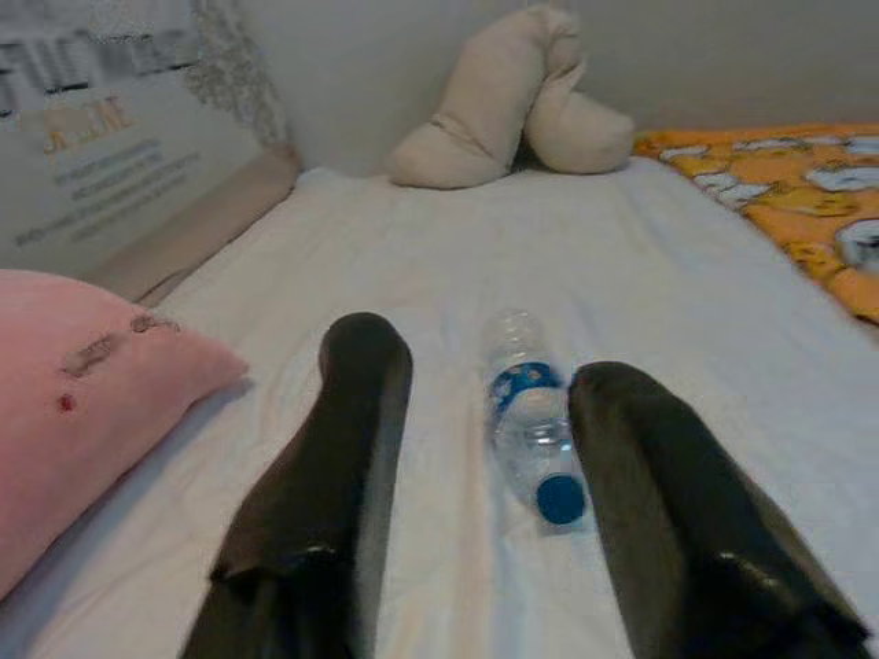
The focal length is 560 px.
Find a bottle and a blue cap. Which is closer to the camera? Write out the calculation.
Bottle: pixel (529, 429), depth ≈ 37.2 cm
Blue cap: pixel (559, 493), depth ≈ 33.3 cm
Comparison: 33.3 < 37.2
Answer: blue cap
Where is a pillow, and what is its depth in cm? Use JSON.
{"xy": [99, 374], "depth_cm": 36.2}
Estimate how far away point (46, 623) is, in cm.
31.7
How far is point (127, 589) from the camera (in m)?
0.332
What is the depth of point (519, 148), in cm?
112.4
